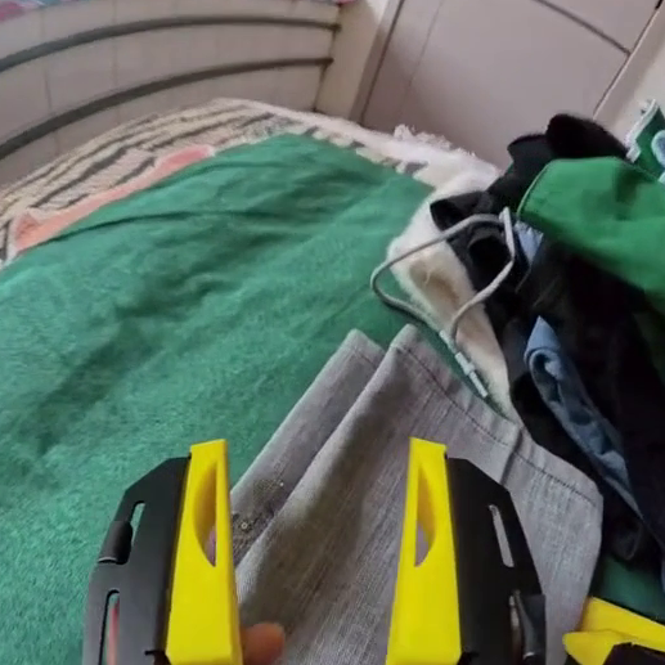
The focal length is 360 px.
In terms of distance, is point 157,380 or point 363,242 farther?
point 363,242

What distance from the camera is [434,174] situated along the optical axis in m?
0.680

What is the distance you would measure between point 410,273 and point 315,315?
0.382 ft

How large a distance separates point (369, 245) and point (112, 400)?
1.175 ft

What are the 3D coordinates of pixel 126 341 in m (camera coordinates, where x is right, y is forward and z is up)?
(-0.191, 0.311, 0.002)

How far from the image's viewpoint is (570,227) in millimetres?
224

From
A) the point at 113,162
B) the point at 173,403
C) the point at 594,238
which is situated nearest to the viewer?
the point at 594,238

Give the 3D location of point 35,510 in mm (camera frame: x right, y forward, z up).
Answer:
(-232, 197, -117)

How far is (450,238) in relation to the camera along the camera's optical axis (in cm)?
39.8

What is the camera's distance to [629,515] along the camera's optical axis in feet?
0.957

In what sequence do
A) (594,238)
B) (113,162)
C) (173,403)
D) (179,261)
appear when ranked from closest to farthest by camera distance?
(594,238) → (173,403) → (179,261) → (113,162)

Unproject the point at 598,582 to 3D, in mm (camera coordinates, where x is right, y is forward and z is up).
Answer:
(306, 269, -245)

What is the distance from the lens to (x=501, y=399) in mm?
373

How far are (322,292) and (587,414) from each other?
305 mm

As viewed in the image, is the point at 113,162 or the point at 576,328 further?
the point at 113,162

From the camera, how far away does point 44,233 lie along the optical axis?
0.398 meters

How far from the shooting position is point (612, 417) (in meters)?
0.279

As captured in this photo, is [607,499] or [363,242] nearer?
[607,499]

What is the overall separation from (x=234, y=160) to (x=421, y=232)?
34.0cm

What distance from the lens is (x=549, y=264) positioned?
0.280 meters

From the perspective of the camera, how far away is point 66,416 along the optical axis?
0.252 meters

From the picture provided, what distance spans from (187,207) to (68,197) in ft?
0.737

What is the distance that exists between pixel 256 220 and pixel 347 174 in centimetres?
23.2
